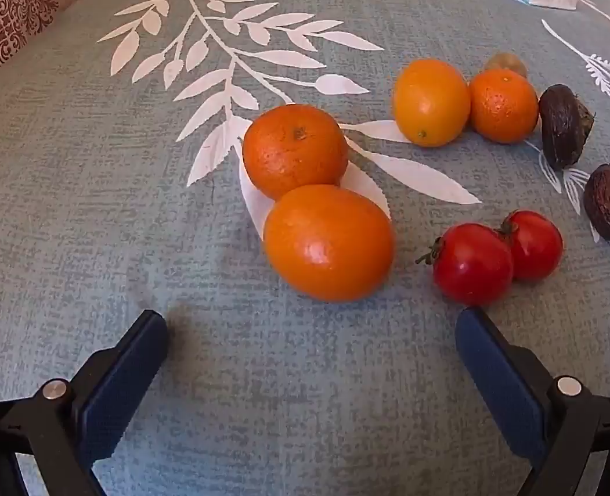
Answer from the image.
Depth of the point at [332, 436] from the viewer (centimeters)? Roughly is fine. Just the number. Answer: 10
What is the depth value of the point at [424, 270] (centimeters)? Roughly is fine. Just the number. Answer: 12
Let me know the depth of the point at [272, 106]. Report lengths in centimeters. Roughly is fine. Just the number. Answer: 17
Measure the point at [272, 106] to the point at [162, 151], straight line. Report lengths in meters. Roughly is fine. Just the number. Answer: 0.06
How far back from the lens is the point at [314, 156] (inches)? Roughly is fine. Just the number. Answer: 5
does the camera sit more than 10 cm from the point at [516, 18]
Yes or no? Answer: Yes.
